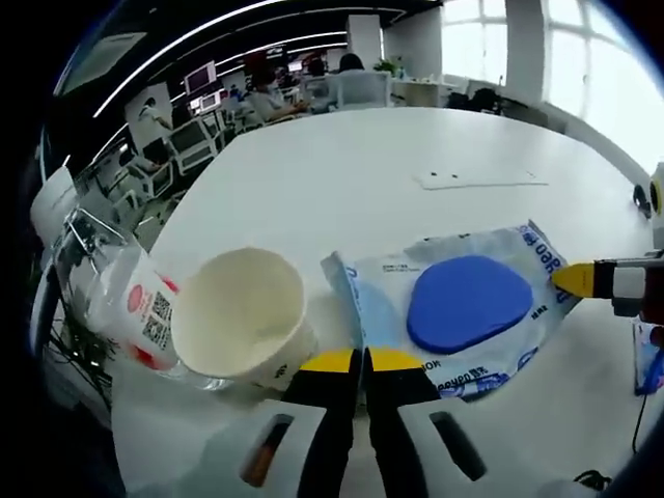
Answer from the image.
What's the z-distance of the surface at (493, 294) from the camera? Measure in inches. About 5.6 in.
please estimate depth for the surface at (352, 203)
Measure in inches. About 10.3 in.
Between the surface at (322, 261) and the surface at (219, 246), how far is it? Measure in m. Close to 0.147 m.
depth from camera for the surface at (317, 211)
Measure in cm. Depth: 25.8 cm.
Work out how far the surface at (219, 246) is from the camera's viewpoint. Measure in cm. Roughly 23.5 cm.
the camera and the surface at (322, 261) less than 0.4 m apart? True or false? true
